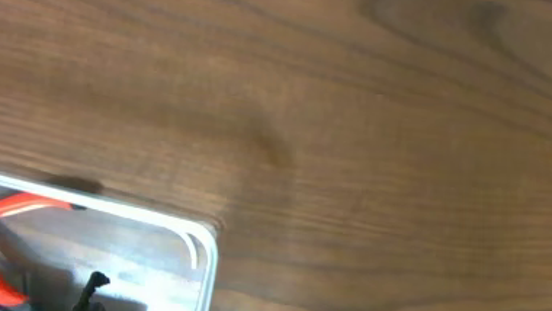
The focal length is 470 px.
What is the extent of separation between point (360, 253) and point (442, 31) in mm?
189

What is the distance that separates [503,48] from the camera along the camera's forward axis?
1.199 ft

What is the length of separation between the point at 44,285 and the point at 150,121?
0.462ft

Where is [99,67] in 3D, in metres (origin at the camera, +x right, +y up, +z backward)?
(-0.128, 0.064, -0.368)

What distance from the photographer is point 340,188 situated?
36.3 centimetres

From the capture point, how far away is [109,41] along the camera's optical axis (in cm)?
36.9

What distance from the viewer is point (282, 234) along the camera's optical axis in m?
0.362

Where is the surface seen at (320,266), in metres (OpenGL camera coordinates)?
(0.035, -0.086, -0.360)

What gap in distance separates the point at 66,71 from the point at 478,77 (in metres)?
0.315

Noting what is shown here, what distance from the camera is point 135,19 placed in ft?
1.212

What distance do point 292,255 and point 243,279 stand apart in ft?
0.136

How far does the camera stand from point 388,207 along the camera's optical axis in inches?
14.23

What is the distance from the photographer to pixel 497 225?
0.360m

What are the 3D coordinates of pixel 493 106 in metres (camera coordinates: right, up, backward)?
(0.176, 0.040, -0.364)

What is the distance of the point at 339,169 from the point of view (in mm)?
363

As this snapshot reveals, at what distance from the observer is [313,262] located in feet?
1.183

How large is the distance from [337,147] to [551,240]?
7.59 inches

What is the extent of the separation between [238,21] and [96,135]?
13.6 cm
